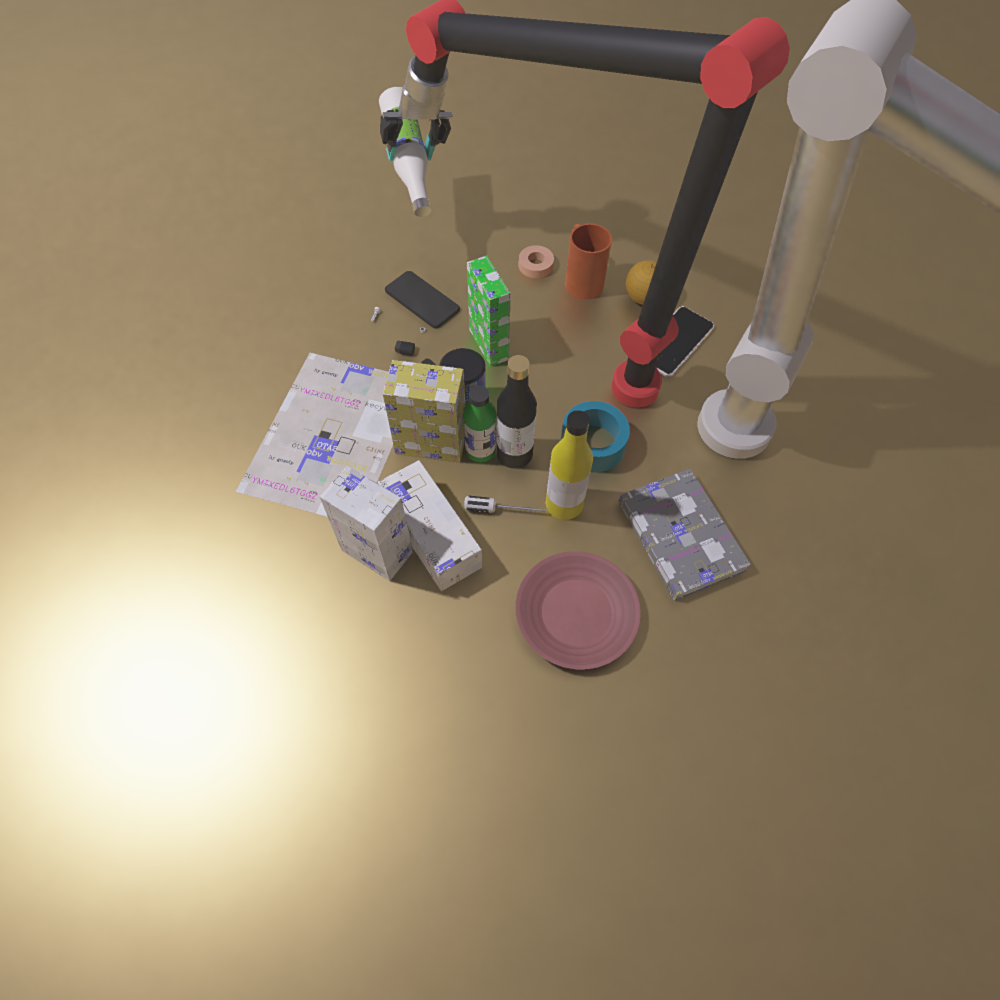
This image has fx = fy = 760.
Operator: For the book at <683, 534> and the phone at <422, 299>, which is farther from the camera?
Robot: The phone
Operator: the point at <150, 735> further than 48 centimetres from cam
(Y/N)
Robot: Y
Operator: Estimate the distance between the camera and the box at <434, 527>.
Robot: About 112.1 centimetres
